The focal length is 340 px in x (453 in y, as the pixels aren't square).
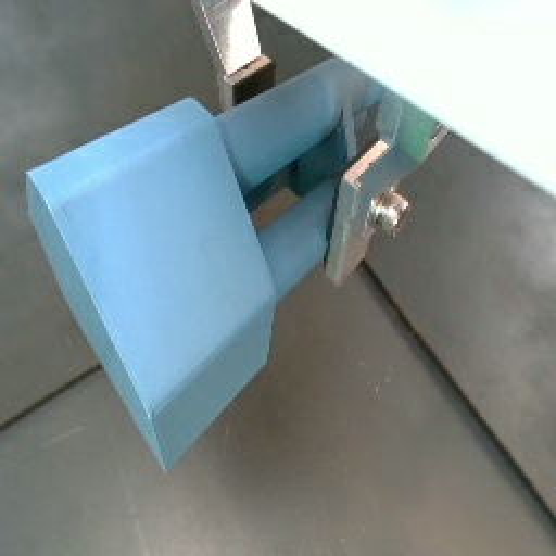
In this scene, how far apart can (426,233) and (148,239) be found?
10.79 inches

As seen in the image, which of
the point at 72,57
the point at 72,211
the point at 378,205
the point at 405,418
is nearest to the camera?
the point at 72,211

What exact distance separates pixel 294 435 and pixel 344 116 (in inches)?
7.49

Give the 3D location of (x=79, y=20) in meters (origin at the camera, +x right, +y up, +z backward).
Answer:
(-0.138, 0.140, -0.241)

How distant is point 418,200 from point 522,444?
0.541 ft

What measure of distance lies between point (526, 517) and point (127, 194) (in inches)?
12.28

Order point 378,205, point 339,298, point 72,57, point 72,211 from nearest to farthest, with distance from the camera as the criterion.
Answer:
point 72,211 < point 378,205 < point 72,57 < point 339,298

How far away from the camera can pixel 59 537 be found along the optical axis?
0.229 m

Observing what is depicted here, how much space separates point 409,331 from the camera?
12.19 inches

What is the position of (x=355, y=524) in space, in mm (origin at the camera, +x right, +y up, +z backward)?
(59, -130, -240)

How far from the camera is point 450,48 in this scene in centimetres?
6.2

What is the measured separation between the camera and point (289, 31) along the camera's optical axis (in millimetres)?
307

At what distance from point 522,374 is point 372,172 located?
223mm

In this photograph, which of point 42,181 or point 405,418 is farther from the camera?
point 405,418

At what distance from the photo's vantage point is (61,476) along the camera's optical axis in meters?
0.246

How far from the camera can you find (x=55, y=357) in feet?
0.859

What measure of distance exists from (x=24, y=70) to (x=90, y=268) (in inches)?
8.92

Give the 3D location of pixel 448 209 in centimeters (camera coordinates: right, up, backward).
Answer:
(15.2, 4.6, -29.1)

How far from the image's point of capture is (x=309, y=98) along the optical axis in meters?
0.126

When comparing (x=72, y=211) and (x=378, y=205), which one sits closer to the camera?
(x=72, y=211)

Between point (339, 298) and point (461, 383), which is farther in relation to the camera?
point (339, 298)

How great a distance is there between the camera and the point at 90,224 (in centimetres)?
7.8

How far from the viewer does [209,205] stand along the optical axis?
0.307 ft
